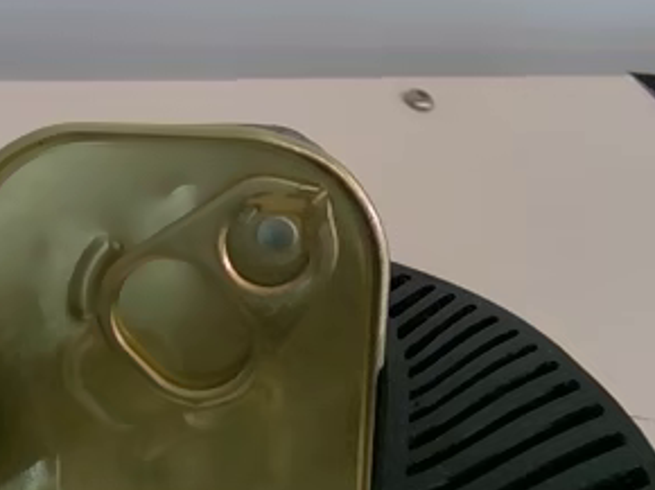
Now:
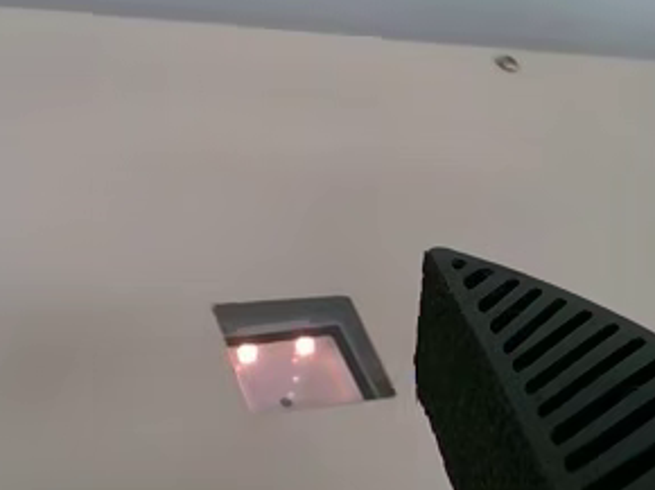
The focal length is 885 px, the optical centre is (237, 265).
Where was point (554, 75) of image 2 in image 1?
[480, 110]
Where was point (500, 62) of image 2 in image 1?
[409, 99]
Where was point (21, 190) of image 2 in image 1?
out of view
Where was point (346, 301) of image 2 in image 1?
out of view
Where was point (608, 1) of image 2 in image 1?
out of view
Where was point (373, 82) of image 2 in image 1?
hidden
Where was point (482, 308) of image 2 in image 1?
on the gripper
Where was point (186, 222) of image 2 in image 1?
out of view
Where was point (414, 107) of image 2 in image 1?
hidden
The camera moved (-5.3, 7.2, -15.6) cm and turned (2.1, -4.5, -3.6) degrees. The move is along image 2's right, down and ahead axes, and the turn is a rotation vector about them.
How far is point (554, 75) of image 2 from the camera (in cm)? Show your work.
In image 1: (480, 110)
Lens distortion: small
With the camera's turn undone = (480, 110) rotated by (-2.1, 4.5, 3.6) degrees = (563, 158)
Parallax in y = 158 - 75 = 83 px
Pixels from centre = 158 - 265 = -107 px
Depth = (focal length * move down - pixels from centre * move ahead) / parallax = (885 * 7.2 - (-107) * (-15.6)) / 83 = (6372 - 1669.2) / 83 = 4702.8 / 83 = 56.7 cm
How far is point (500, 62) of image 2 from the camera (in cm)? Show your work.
In image 1: (409, 99)
Lens distortion: small
With the camera's turn undone = (409, 99) rotated by (-2.1, 4.5, 3.6) degrees = (490, 143)
Parallax in y = 143 - 62 = 81 px
Pixels from centre = 143 - 265 = -122 px
Depth = (focal length * move down - pixels from centre * move ahead) / parallax = (885 * 7.2 - (-122) * (-15.6)) / 81 = (6372 - 1903.2) / 81 = 4468.8 / 81 = 55.2 cm
